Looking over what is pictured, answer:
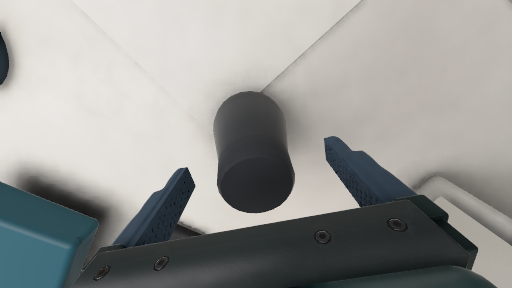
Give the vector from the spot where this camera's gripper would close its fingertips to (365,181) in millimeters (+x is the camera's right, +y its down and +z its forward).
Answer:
(53, 2, -63)

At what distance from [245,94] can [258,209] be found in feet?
0.377

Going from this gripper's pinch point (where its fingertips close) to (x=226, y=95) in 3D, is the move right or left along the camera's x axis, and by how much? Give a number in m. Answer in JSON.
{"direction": "left", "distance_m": 0.034}

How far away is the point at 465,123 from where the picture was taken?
0.229m

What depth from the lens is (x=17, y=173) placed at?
0.842ft

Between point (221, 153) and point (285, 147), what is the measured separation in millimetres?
50

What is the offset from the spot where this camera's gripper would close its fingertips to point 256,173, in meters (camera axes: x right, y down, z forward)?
(0.000, 0.004, -0.030)

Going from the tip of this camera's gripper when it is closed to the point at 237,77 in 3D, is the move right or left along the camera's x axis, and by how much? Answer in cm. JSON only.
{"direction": "left", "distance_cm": 2.1}

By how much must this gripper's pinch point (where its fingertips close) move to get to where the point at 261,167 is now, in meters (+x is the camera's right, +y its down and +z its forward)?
(0.003, -0.001, -0.032)

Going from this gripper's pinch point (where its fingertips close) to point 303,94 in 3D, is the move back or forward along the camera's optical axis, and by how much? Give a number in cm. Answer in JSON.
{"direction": "forward", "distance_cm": 6.3}

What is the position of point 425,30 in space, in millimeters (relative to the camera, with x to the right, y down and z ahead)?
(174, -116, 190)

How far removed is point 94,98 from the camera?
0.217 m

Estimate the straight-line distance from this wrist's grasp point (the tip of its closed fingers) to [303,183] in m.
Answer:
0.136

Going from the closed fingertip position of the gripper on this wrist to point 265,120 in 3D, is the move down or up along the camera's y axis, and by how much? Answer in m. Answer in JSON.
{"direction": "up", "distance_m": 0.036}

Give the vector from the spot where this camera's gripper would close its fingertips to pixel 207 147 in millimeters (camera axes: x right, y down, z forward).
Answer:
(-63, -11, 89)

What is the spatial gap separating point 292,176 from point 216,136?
0.275 feet

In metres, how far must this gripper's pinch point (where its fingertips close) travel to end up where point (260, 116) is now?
0.040

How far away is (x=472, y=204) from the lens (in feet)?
0.664

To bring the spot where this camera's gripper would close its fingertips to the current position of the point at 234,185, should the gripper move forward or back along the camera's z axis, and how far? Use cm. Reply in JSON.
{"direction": "back", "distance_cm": 2.6}

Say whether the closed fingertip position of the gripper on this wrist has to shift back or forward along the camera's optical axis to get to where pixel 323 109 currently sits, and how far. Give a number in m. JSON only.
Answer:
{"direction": "forward", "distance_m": 0.070}
